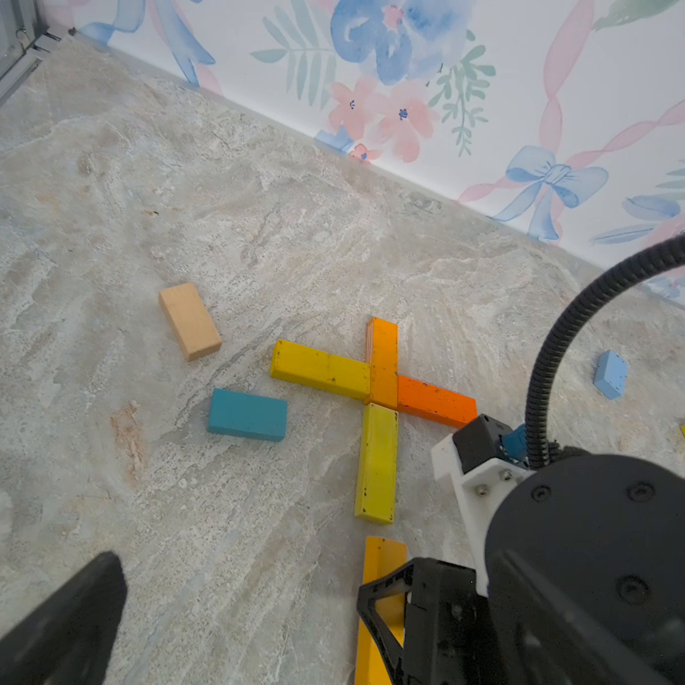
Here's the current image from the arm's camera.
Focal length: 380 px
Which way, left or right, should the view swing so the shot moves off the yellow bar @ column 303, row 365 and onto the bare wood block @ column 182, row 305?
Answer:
left
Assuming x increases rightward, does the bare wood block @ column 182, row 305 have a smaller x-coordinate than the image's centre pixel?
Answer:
yes
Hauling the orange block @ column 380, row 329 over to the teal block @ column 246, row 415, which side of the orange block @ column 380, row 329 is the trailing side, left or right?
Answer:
right
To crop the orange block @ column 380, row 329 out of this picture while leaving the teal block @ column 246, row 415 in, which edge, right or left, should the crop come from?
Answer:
right
